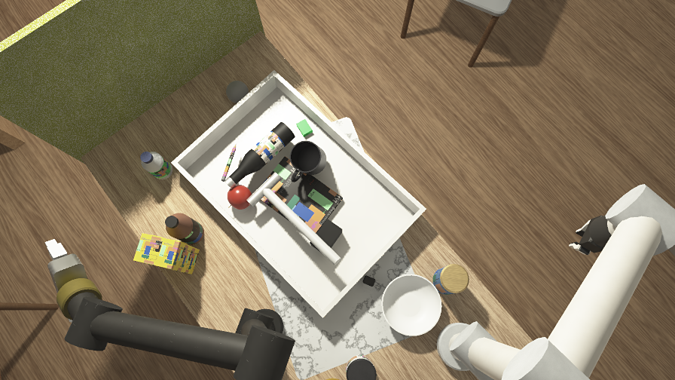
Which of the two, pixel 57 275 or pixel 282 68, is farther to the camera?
pixel 282 68

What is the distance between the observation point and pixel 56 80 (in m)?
1.11

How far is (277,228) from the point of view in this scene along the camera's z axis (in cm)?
133.5

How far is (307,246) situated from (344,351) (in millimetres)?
301

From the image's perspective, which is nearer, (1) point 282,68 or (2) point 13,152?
(1) point 282,68

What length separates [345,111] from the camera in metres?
2.35

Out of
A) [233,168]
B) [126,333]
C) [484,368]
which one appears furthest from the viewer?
[233,168]

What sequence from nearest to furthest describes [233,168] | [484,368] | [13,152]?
[484,368], [233,168], [13,152]

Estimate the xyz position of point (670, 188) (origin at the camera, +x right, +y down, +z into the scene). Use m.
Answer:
(1.593, -0.005, 2.240)

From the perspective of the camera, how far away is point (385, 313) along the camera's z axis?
124.4 centimetres

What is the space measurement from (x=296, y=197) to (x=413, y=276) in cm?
39.4

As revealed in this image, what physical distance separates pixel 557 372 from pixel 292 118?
3.315 feet

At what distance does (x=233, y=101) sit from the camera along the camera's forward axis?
1398mm

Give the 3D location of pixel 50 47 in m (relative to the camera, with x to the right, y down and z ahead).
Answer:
(-0.630, -0.311, 1.025)

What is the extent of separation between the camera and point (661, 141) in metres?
2.30

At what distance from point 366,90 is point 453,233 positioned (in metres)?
0.83

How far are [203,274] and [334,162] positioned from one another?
49.1cm

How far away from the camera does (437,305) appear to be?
1.25m

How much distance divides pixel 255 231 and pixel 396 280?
0.42 m

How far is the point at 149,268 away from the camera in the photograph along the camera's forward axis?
216.5 centimetres

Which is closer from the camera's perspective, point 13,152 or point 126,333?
point 126,333

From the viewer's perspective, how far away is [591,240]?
3.345 feet

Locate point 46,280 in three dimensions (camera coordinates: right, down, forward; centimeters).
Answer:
(-134.0, 41.8, 215.3)
